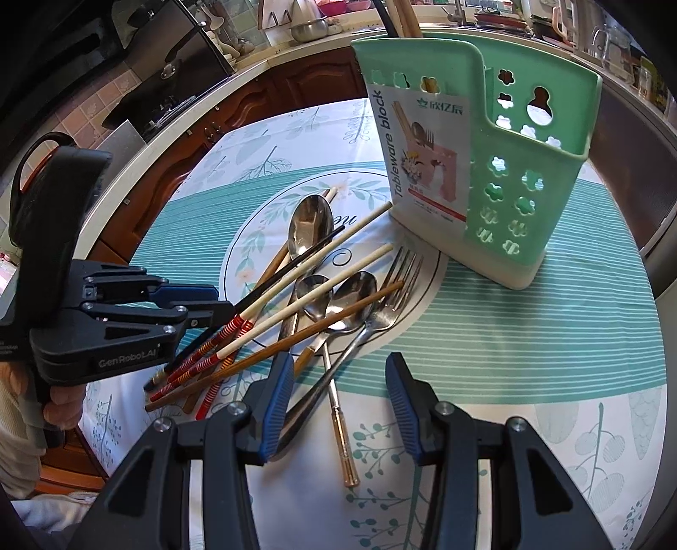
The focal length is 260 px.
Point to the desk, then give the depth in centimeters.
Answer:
(508, 339), 13.0 centimeters

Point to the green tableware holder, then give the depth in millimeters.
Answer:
(525,199), 94 millimeters

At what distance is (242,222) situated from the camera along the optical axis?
25.6 cm

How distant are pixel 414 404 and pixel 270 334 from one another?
0.118 metres

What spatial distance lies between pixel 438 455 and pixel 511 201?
114 millimetres

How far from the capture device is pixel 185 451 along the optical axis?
6.4cm

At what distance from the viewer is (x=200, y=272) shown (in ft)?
0.773

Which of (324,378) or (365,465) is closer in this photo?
(365,465)

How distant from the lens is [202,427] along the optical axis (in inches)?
2.87

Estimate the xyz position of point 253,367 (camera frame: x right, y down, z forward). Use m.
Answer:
(-0.060, 0.052, 0.166)

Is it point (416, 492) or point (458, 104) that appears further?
point (416, 492)

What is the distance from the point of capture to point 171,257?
0.887 feet

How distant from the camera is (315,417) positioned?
139 millimetres

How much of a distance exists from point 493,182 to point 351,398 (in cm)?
13.8

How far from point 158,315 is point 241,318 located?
0.238 ft

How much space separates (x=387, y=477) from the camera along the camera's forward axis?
0.111 metres

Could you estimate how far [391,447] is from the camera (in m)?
0.120

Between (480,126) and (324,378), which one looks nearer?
(480,126)

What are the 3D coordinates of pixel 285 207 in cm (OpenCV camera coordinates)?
(-5.5, -8.4, 24.7)
